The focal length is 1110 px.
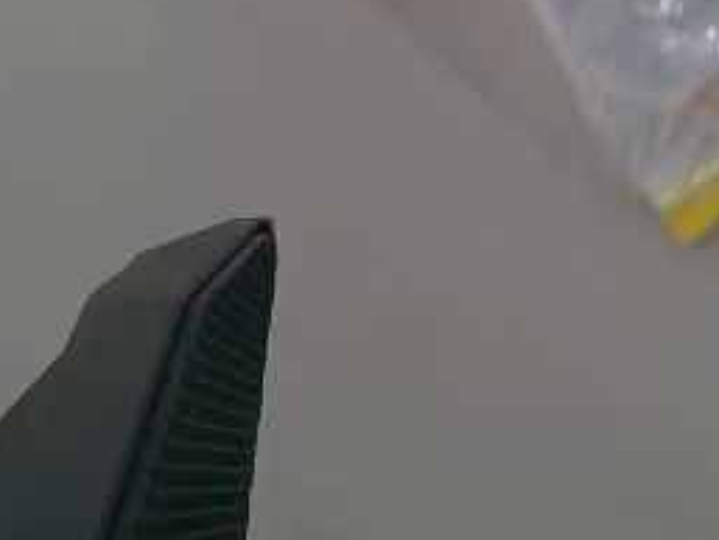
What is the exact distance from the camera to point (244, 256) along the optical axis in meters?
0.092

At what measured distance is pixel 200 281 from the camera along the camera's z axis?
84mm

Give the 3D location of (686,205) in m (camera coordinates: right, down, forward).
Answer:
(0.058, -0.011, 0.192)

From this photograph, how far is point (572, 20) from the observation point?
8.36 inches

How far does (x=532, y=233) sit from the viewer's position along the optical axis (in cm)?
18.4

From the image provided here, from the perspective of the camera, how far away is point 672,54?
0.209 metres

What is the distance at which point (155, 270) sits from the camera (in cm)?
8.7

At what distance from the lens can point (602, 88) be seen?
0.204 meters

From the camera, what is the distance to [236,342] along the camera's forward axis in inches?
3.42

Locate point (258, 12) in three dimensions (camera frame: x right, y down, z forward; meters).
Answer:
(-0.018, -0.047, 0.201)

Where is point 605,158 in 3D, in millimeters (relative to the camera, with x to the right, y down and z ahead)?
(44, -20, 195)

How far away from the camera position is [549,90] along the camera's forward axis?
0.661 feet
